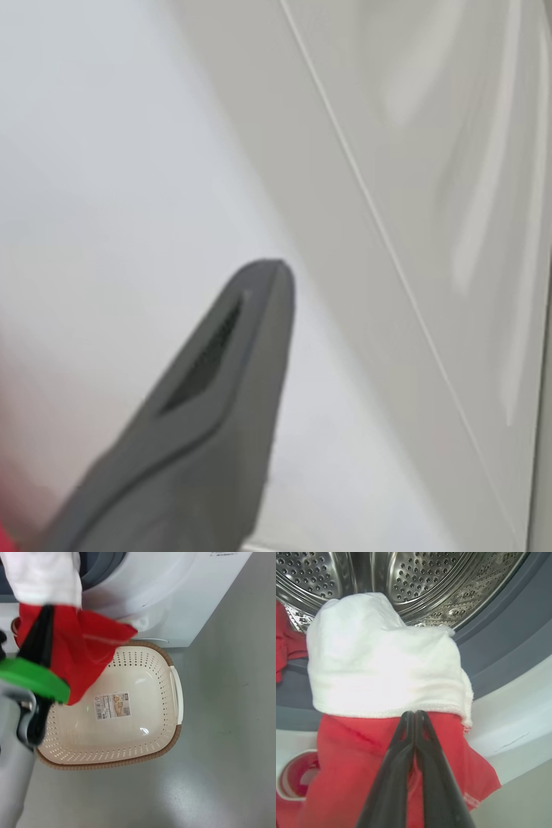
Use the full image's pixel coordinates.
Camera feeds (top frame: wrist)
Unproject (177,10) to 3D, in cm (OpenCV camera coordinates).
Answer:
(-2.0, -5.4, 18.9)

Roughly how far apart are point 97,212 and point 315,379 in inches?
3.11

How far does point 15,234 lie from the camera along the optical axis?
24.9 centimetres

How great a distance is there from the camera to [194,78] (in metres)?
0.197

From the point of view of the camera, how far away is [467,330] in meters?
0.362

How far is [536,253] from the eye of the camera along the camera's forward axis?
1.588ft

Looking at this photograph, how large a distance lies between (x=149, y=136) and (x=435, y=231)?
0.494ft

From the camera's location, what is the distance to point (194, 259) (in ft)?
0.787

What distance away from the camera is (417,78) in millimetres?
322

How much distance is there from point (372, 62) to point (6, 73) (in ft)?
0.379

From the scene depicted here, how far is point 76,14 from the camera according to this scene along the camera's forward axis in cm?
18.8

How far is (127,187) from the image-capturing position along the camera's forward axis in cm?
22.5

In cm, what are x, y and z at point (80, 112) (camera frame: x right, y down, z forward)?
(-4.2, -3.6, 21.0)

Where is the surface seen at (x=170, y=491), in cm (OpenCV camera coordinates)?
(-0.8, 1.7, 8.3)

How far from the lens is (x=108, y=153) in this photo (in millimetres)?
218
